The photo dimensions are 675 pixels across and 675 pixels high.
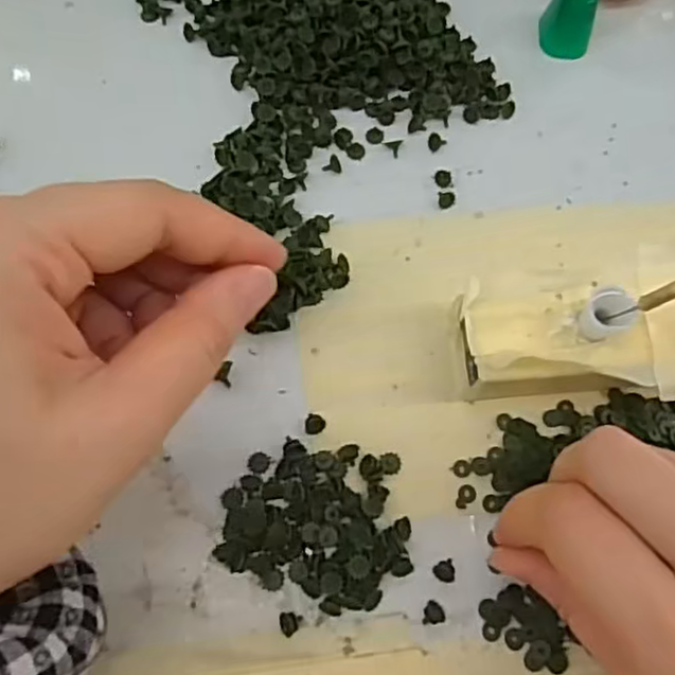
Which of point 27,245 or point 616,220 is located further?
point 616,220

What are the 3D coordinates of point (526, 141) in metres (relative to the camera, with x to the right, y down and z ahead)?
(0.076, -0.079, 0.276)

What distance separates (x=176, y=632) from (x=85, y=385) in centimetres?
11.0

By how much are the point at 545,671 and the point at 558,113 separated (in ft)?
0.67

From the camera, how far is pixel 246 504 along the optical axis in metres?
0.24

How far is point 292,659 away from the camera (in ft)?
0.74

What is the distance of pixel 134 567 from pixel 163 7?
0.22 meters

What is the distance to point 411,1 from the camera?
0.28m

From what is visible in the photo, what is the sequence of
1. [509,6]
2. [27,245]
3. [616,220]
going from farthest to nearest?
[509,6] > [616,220] > [27,245]

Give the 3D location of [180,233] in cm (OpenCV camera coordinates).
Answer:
(-3.8, -2.6, 17.5)

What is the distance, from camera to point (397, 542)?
0.757ft

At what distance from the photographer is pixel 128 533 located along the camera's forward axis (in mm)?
237

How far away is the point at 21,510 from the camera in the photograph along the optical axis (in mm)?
149

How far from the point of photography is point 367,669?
226 mm

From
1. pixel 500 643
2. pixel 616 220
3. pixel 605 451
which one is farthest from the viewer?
pixel 616 220

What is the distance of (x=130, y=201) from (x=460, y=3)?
0.641 feet

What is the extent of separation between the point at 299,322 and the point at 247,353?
2.1 cm

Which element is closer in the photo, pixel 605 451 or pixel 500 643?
pixel 605 451

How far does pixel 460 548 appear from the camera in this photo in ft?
0.77

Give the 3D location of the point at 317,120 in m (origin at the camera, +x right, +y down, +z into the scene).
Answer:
(-0.008, -0.087, 0.277)

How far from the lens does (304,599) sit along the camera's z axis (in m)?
0.23

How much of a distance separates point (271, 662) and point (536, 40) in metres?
0.26

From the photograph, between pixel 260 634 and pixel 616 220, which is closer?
pixel 260 634
